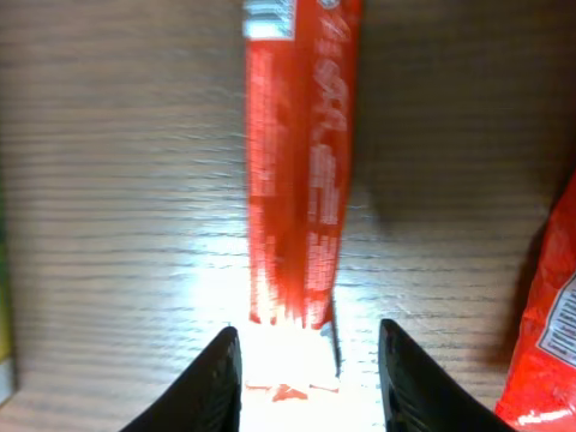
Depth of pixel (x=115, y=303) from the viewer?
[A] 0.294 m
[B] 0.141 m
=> [B]
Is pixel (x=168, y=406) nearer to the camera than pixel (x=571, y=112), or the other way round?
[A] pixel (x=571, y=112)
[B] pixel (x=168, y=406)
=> [B]
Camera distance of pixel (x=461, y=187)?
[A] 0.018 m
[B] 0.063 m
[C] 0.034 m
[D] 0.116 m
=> [D]
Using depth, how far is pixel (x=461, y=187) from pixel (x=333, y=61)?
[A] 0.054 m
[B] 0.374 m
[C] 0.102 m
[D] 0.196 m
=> [A]
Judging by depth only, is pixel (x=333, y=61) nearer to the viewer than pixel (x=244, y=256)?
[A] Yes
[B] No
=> [A]
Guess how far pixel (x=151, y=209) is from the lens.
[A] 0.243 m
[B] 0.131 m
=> [B]
